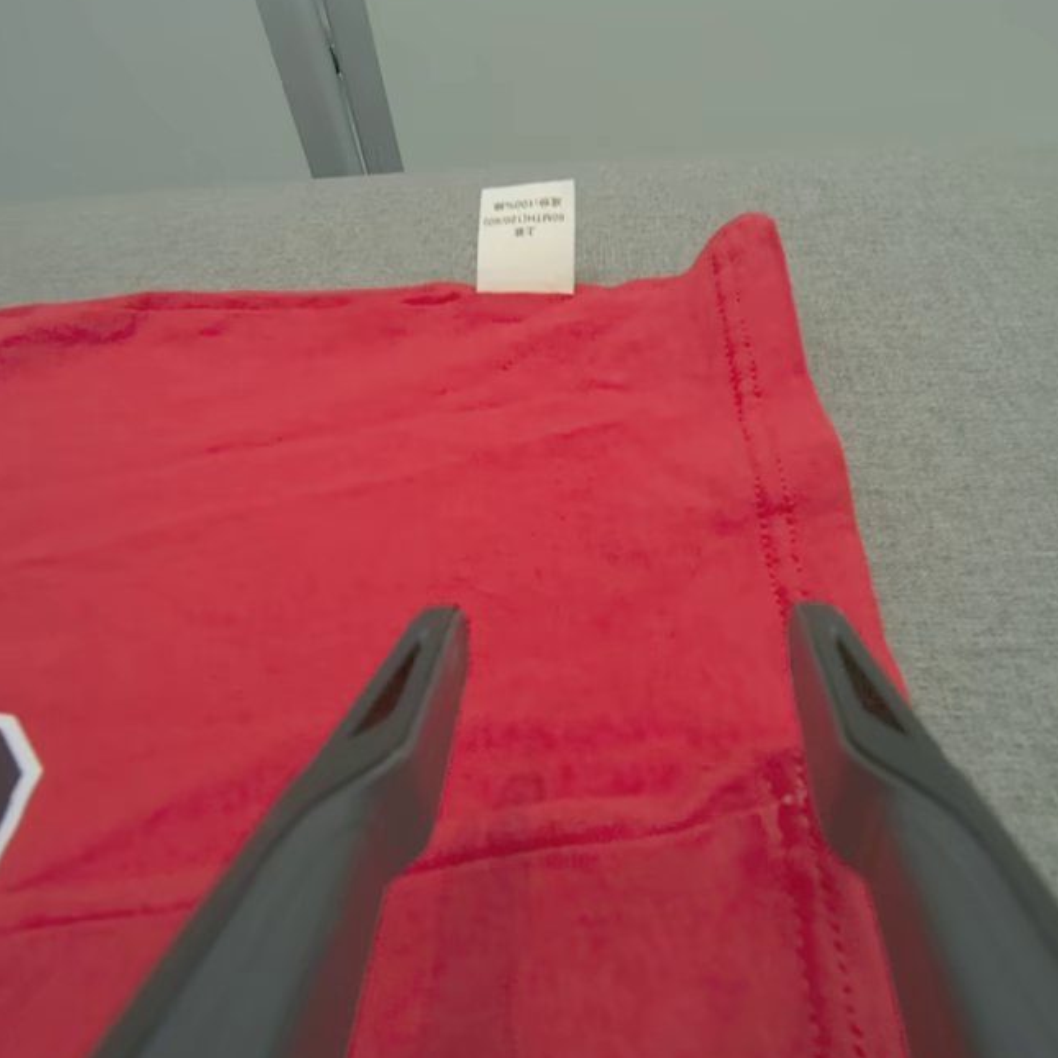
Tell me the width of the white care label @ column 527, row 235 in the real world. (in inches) Approx. 1.0 inches
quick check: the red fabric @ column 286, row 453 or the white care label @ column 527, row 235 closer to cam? The red fabric
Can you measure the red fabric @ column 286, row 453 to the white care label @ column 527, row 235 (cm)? Approx. 9.0 centimeters
